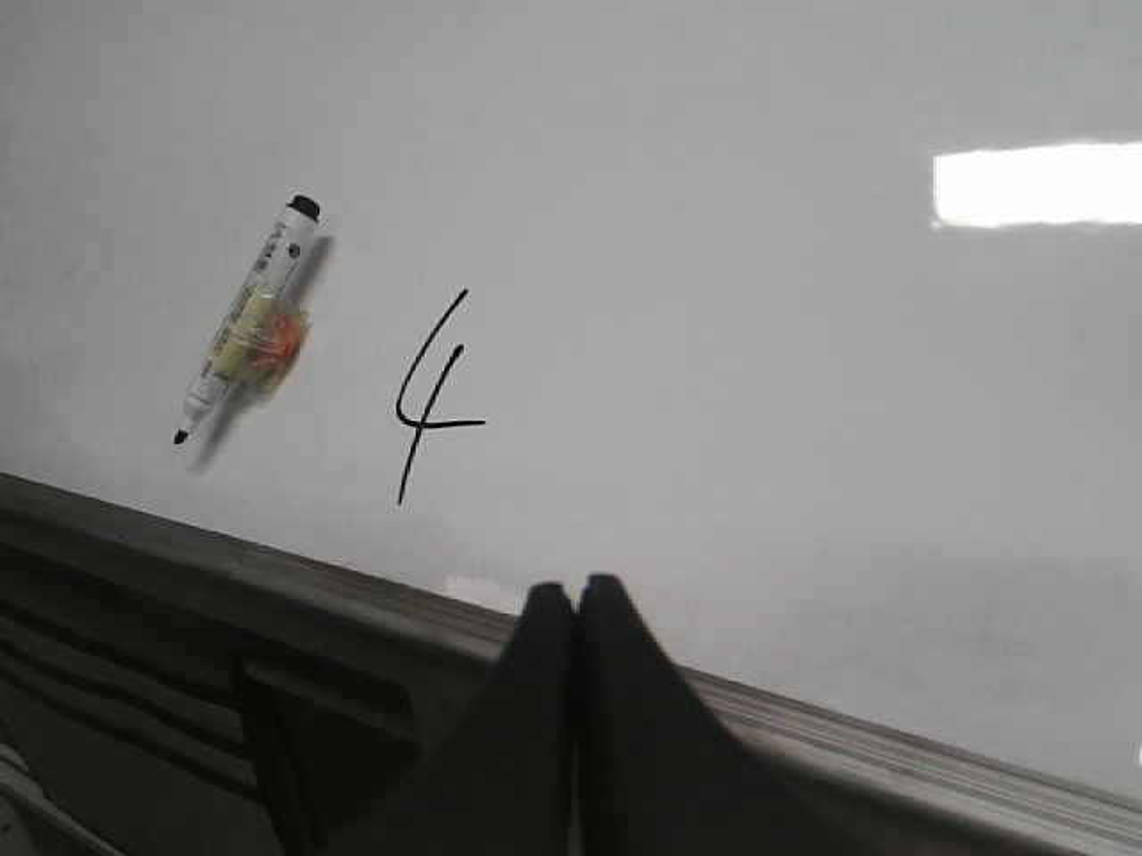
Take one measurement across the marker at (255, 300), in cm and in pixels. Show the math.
Physical size ~ 13.9 cm
Opposite edges: (179, 443), (310, 199)
Apparent size = sqrt((310 - 179)**2 + (443 - 199)**2) = 277 px
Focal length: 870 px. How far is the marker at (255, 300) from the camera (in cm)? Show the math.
Depth = focal length * physical size / apparent size = 870 * 13.9 / 277 = 43.7 cm
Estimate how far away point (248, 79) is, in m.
0.518
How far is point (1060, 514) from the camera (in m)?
0.245
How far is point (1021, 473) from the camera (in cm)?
25.3
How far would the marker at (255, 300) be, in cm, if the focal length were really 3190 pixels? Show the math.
Depth = focal length * physical size / apparent size = 3190 * 13.9 / 277 = 160.1 cm
